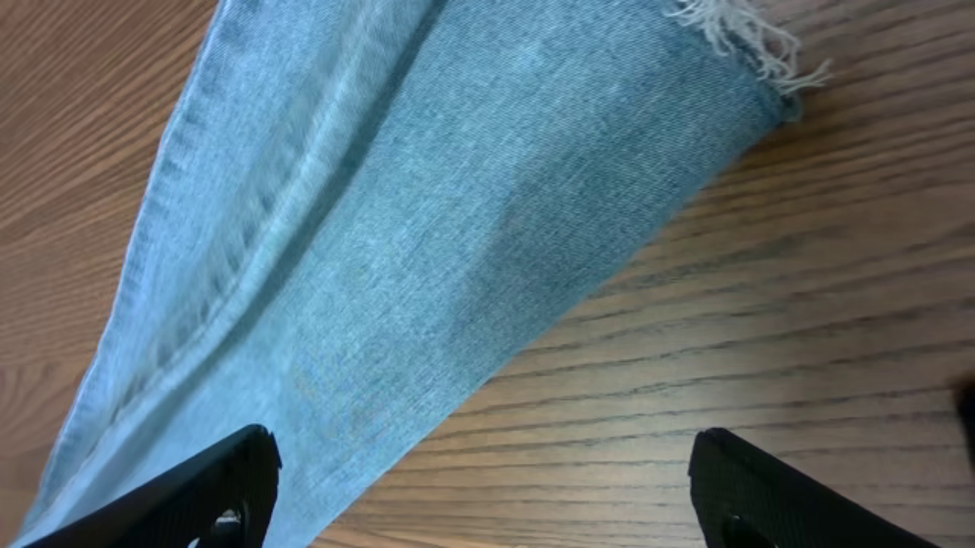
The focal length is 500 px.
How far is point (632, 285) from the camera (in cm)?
15.4
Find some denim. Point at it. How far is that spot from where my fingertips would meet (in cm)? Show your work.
Where the fingertips would meet: at (482, 453), depth ≈ 9.5 cm
Denim: at (431, 154), depth ≈ 16.7 cm
Ahead = object depth − fingertip depth = 16.7 − 9.5 = 7.2 cm
Right of the fingertips ≈ -1.7 cm
Down from the fingertips ≈ -7.4 cm
Distance = √(ahead² + right² + down²) = √(7.2² + (-1.7)² + (-7.4)²) = 10.5 cm
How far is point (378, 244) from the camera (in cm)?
18.9
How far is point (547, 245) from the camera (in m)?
0.161
